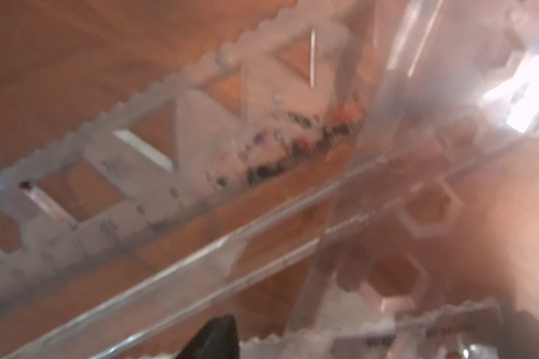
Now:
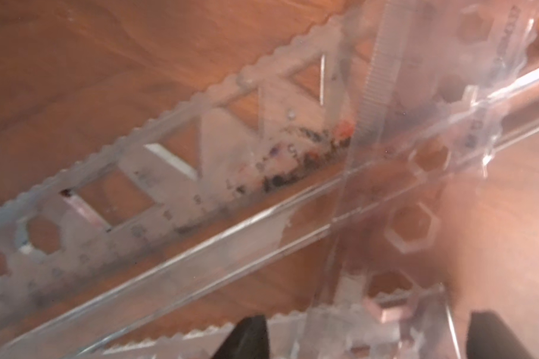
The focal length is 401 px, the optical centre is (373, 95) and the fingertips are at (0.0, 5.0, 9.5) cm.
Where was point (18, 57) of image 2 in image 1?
out of view
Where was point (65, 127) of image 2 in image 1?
[22, 111]
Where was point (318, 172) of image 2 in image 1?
[309, 162]
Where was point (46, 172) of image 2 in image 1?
[2, 163]
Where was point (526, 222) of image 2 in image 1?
out of view
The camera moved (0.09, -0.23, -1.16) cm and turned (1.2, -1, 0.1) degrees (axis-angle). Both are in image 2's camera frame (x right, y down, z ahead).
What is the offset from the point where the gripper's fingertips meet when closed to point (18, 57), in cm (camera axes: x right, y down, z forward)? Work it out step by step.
In image 1: out of view, so can't triangulate
Estimated depth ≈ 11.3 cm
Right of the camera = (x - centre x) × depth / focal length = (18 - 373) × 11.3 / 401 = -10.0 cm
Down from the camera = (y - centre y) × depth / focal length = (57 - 95) × 11.3 / 401 = -1.1 cm
From the fingertips = (right, down, depth) - fingertips = (-10.0, -1.1, 11.3) - (0.0, 5.0, 9.5) = (-10.0, -6.1, 1.8) cm
Between the fingers? no
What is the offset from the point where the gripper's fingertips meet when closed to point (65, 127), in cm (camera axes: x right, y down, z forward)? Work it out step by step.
In image 1: (22, 111)
Lens distortion: small
Without the rotation = (22, 111) rotated by (-1.2, 1, -0.1) degrees = (34, 120)
Shift in x = 34 - 65 = -31 px
Pixels from centre = 34 - 373 = -339 px
Depth = (focal length × move right - pixels from centre × move ahead) / shift = (401 × 0.09 - (-339) × (-1.16)) / (-31) = (36.09 - 393.24) / (-31) = -357.15 / (-31) = 11.5 cm
Right of the camera = (x - centre x) × depth / focal length = (65 - 373) × 11.5 / 401 = -8.8 cm
Down from the camera = (y - centre y) × depth / focal length = (127 - 95) × 11.5 / 401 = 0.9 cm
From the fingertips = (right, down, depth) - fingertips = (-8.8, 0.9, 11.5) - (0.0, 5.0, 9.5) = (-8.8, -4.1, 2.0) cm
Between the fingers? no
